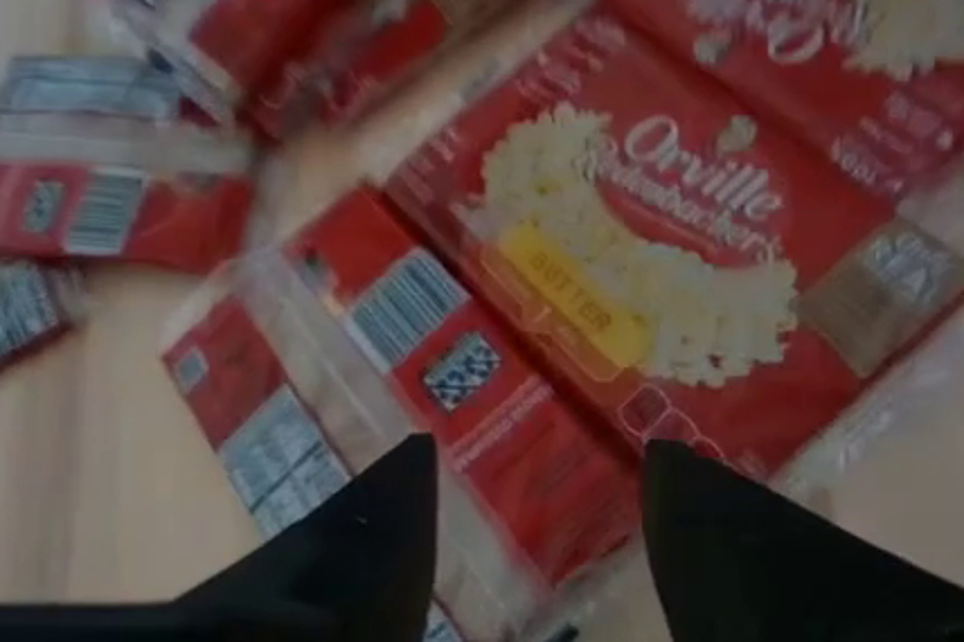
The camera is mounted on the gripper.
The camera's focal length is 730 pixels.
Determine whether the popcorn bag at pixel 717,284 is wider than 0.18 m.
No.
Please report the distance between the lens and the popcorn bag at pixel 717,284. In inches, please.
About 8.3 in.
